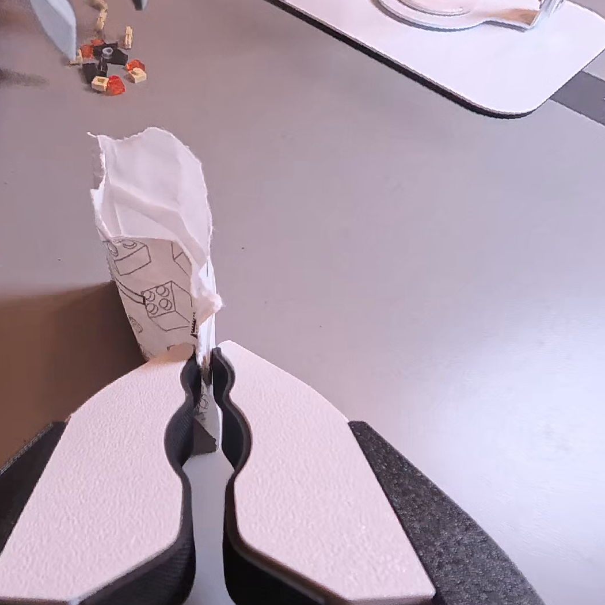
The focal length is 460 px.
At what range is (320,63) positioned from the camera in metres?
0.340

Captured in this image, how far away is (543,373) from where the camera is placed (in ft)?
0.731

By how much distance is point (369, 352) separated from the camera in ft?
0.689

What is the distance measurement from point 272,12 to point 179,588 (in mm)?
390

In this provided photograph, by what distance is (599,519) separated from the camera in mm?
186

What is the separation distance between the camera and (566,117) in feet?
1.140

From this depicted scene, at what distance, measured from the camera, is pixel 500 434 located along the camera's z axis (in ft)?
0.653

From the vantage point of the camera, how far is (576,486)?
19.3cm

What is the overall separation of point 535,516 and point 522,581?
13.2 centimetres

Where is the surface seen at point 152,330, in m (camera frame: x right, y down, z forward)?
(-0.051, 0.011, 0.145)

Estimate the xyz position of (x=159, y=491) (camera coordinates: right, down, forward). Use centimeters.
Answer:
(-2.5, 3.3, 7.2)

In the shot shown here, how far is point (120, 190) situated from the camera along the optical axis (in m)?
0.125

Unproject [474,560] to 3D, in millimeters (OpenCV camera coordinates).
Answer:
(24, 39, 70)

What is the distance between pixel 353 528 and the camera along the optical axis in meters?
0.071
